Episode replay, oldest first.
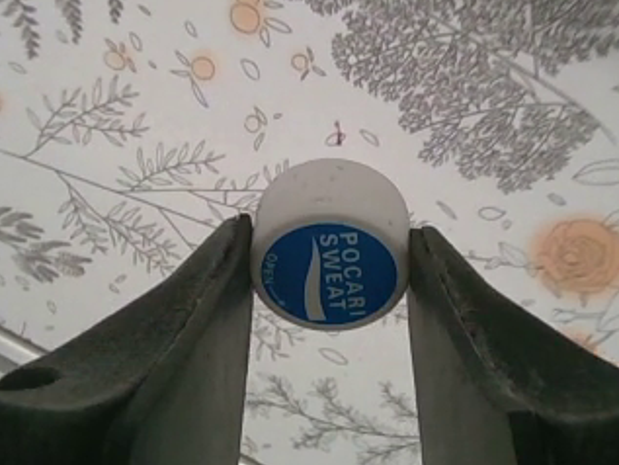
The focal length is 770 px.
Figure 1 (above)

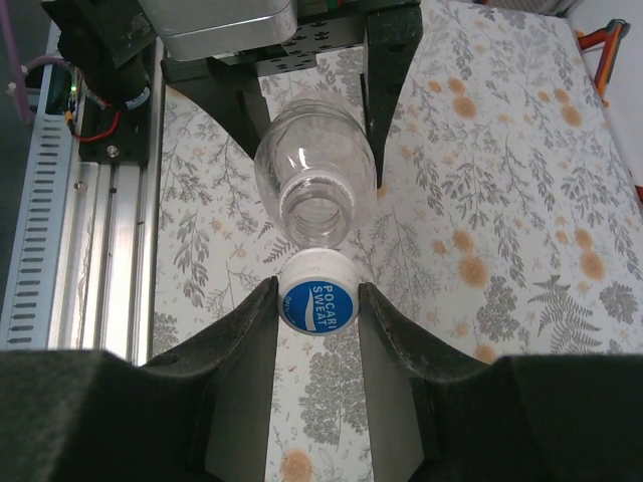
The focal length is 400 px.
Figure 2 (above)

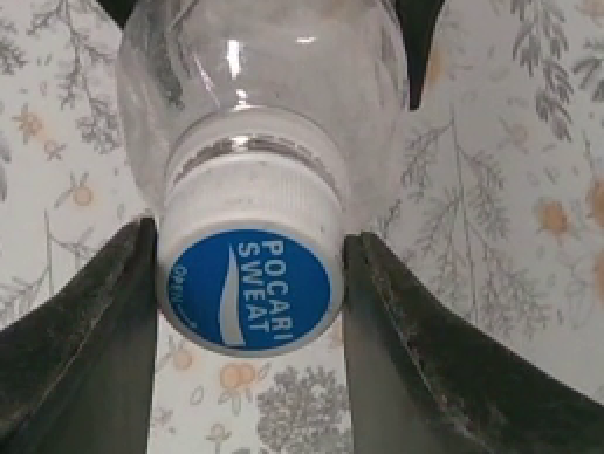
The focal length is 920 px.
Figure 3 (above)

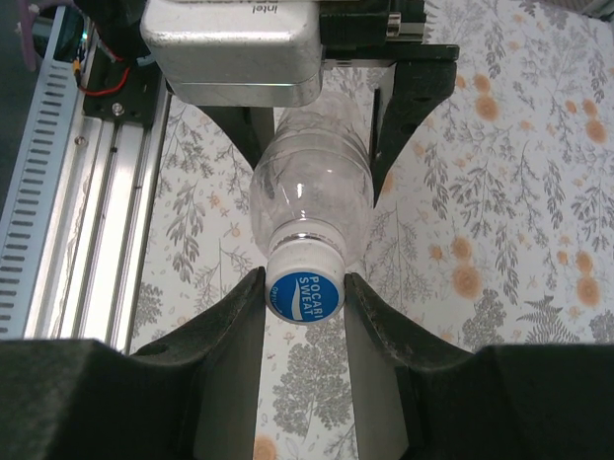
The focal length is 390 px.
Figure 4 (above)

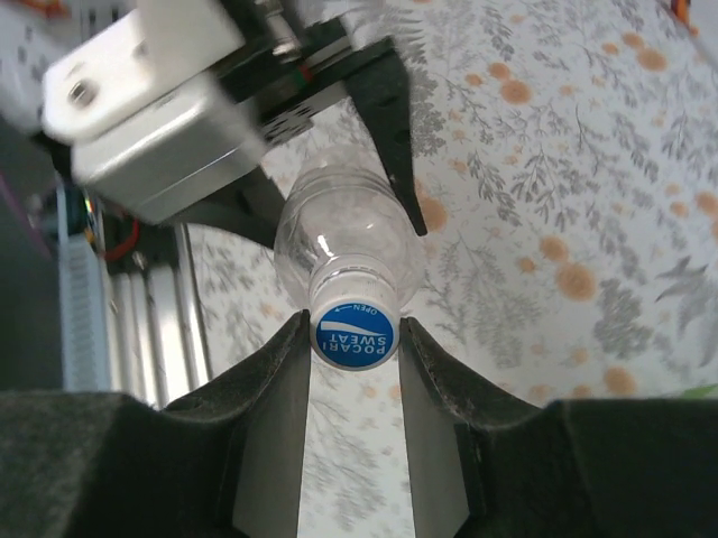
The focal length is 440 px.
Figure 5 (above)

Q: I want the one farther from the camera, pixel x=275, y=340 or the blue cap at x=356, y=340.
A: That would be the blue cap at x=356, y=340.
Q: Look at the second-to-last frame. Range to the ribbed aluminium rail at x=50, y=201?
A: That's 38.7 centimeters.
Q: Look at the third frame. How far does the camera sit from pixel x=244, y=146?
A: About 14.5 centimeters.
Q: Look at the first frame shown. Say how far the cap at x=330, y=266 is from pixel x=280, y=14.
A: Roughly 14.5 centimeters in a straight line.
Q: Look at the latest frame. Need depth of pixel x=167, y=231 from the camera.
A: Around 46.8 centimeters.
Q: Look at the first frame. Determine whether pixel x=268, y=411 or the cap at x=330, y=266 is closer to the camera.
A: Looks like the cap at x=330, y=266.
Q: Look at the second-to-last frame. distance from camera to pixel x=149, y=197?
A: About 41.2 centimeters.
